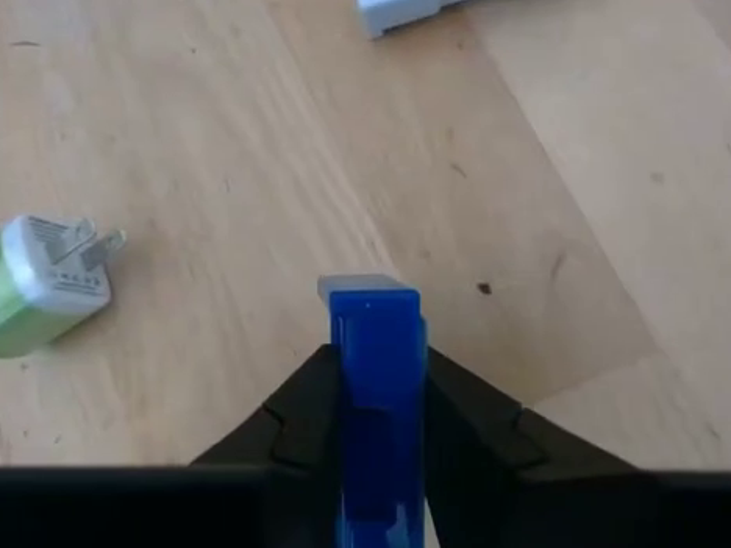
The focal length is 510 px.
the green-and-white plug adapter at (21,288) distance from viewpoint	5 in
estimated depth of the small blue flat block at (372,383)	4 in
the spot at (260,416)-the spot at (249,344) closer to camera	the spot at (260,416)
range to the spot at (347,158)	6 in
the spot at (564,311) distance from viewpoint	5 in
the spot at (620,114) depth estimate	5 in
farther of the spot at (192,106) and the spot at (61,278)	the spot at (192,106)
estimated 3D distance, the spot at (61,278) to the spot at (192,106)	3 in
